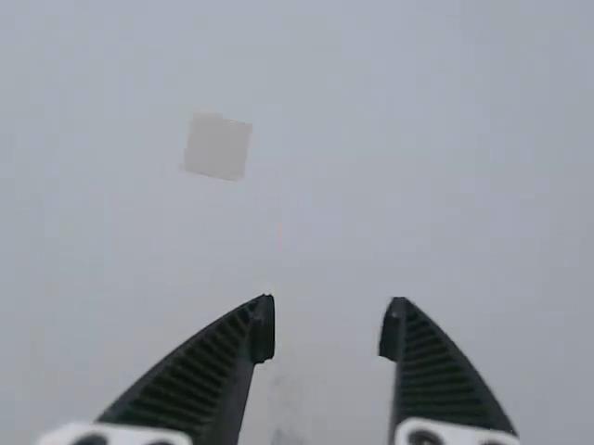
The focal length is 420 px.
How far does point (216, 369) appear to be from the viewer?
93 millimetres

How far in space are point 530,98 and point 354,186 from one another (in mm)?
190

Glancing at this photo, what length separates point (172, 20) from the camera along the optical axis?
37.8cm

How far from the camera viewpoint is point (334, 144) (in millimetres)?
386

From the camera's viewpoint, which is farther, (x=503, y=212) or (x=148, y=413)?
(x=503, y=212)

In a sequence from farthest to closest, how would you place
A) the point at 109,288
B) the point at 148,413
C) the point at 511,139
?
the point at 511,139
the point at 109,288
the point at 148,413

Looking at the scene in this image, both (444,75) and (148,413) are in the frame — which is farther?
(444,75)

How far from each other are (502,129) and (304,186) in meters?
0.198

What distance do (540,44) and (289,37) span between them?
23.7 centimetres

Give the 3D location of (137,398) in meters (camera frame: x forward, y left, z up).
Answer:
(0.084, 0.033, -0.035)

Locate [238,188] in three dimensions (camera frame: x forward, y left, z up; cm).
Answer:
(37.1, 5.9, 3.1)

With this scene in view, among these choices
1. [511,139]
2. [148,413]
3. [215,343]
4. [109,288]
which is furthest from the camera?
[511,139]

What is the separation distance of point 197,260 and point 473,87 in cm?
30.2

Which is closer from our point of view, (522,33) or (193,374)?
(193,374)

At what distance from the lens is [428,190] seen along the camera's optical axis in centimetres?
39.2

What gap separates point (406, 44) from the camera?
392 millimetres

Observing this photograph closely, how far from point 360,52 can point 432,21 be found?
0.072 metres

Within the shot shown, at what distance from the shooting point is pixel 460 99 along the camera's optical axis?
398 mm

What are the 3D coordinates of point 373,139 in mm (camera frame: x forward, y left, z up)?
(390, -63, 78)

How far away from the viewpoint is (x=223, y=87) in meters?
0.377

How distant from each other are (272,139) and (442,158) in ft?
0.527

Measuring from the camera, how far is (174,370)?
0.298 feet

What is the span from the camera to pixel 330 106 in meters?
0.388
